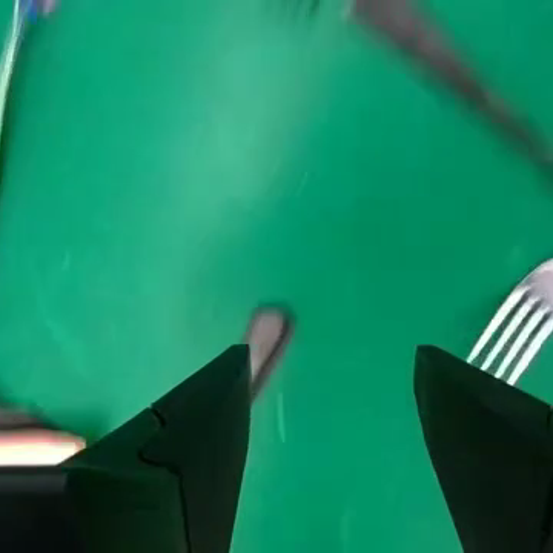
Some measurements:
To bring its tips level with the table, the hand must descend 0.105 m.
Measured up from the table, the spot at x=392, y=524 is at 0.000 m.
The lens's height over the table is 0.209 m.
